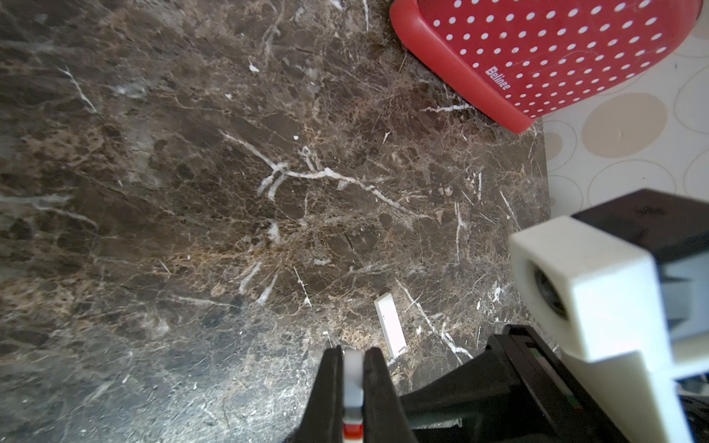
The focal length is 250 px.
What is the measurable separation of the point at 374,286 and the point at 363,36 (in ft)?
0.789

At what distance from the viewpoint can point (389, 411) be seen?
0.064m

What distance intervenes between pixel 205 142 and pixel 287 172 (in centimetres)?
6.0

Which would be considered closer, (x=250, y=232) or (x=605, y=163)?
(x=250, y=232)

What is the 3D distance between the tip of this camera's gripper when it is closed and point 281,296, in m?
0.112

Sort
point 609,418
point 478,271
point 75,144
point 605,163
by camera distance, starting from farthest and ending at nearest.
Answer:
point 605,163 > point 478,271 > point 75,144 > point 609,418

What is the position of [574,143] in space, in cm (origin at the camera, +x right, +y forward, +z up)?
(45.3, 50.1, 14.8)

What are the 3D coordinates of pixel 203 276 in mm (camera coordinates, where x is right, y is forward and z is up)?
(-99, 167, -35)

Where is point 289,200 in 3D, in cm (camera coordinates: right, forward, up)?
(-5.0, 20.2, 1.6)

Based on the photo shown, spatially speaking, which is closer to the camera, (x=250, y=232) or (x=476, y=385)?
(x=476, y=385)

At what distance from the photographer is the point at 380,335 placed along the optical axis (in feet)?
0.790

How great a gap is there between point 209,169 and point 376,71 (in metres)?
0.192

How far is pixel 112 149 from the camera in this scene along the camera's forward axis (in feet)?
0.482

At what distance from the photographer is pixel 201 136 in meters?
0.172

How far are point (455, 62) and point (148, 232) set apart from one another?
0.325 m

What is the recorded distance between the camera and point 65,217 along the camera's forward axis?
0.441 feet

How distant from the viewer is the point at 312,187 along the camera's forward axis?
214mm

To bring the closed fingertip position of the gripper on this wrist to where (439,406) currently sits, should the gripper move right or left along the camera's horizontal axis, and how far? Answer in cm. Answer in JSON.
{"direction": "right", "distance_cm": 4.0}

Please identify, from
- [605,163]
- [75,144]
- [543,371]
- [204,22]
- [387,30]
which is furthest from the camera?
[605,163]

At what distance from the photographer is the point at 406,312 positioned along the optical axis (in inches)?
10.27

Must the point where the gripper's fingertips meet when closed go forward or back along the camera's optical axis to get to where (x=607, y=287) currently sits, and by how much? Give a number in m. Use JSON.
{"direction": "back", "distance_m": 0.034}

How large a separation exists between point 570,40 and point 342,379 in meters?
0.344

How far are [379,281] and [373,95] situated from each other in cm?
17.9

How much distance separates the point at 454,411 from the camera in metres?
0.111

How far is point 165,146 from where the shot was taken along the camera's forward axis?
0.161m

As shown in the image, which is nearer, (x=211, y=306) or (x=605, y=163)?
(x=211, y=306)

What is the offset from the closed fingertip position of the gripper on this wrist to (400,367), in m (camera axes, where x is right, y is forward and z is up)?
(0.049, 0.156, -0.088)
